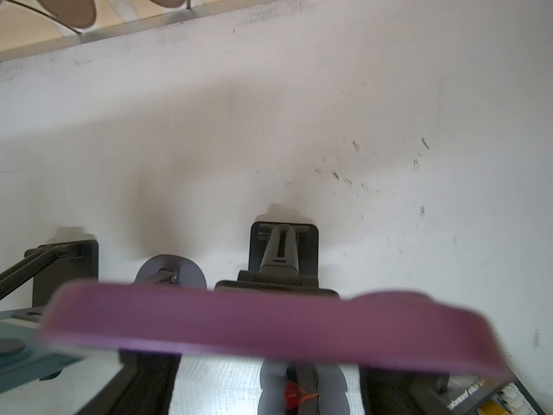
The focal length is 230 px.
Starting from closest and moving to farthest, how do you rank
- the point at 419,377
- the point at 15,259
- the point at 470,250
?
the point at 419,377
the point at 470,250
the point at 15,259

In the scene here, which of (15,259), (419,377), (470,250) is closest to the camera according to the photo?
(419,377)

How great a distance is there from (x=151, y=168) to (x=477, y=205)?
0.35m

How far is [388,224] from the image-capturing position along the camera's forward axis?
0.796 ft

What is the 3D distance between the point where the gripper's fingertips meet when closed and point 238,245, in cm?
15.7

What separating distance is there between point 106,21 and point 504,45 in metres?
0.49

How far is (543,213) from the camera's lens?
236 millimetres

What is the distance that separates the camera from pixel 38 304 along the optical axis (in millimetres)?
244

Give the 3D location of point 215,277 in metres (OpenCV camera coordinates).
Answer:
(-0.064, 0.069, 0.246)

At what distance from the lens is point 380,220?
244 millimetres

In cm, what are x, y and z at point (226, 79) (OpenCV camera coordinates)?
(-6.0, -14.4, 27.1)

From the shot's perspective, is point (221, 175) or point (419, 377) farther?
point (221, 175)

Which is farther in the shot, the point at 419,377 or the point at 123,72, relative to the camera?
the point at 123,72

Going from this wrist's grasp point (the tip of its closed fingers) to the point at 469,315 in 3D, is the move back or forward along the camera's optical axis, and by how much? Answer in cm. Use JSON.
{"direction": "back", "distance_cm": 3.8}

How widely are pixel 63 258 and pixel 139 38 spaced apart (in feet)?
0.86

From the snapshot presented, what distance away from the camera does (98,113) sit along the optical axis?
0.28m

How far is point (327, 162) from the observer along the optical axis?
0.830 feet

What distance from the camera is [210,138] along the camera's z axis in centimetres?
26.4

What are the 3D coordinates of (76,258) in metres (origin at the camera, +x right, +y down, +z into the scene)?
(-0.221, 0.052, 0.249)

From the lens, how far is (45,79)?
28.5 cm

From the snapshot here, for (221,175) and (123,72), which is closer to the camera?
(221,175)

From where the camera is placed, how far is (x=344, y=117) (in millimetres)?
258

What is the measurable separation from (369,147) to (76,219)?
339mm

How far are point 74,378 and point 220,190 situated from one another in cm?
24.1

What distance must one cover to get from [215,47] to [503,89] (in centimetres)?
32.2

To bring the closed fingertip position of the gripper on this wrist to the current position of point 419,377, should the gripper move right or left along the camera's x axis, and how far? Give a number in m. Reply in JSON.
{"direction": "right", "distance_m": 0.044}

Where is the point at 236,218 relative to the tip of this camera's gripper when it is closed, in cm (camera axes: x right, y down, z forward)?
(-3.9, -3.7, 15.6)
